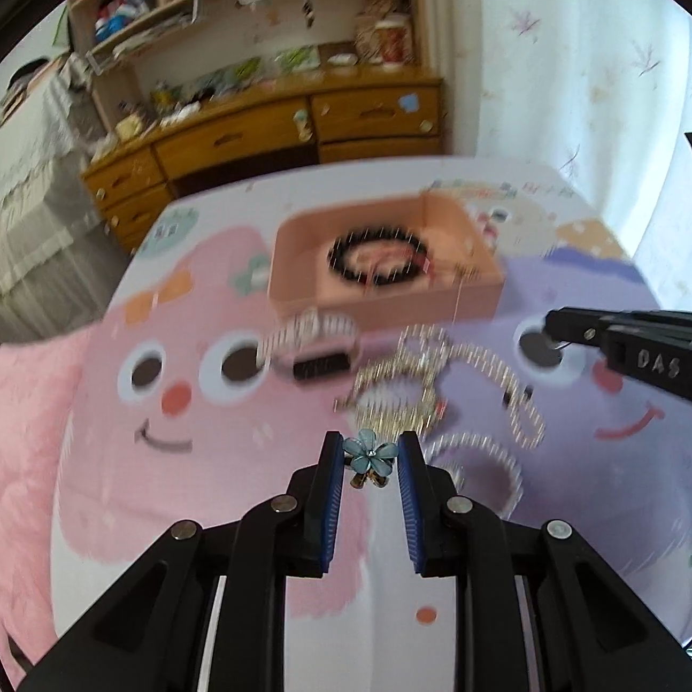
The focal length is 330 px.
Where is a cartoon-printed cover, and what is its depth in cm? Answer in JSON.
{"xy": [164, 478], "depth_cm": 21.6}
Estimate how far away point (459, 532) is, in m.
0.066
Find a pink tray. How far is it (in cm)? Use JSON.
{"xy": [383, 310], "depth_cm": 24.0}
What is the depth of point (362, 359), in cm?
25.5
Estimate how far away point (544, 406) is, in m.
0.217
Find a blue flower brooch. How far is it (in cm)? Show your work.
Location: (368, 455)
Edge pixels: (369, 429), (371, 481)
Size in the image = sqrt((371 - 369)^2 + (481 - 429)^2) = 52 px
True size ≈ 2.1 cm
Depth = focal length * true size / size in the image = 330 * 2.1 / 52 = 13.3 cm
